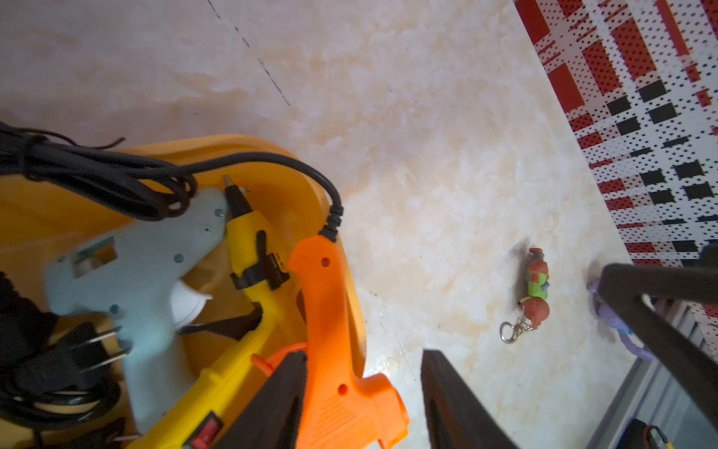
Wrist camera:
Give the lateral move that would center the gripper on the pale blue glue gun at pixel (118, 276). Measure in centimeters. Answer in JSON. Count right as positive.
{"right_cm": -13.3}

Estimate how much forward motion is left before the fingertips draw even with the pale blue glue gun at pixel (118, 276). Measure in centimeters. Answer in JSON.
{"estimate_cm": 4.7}

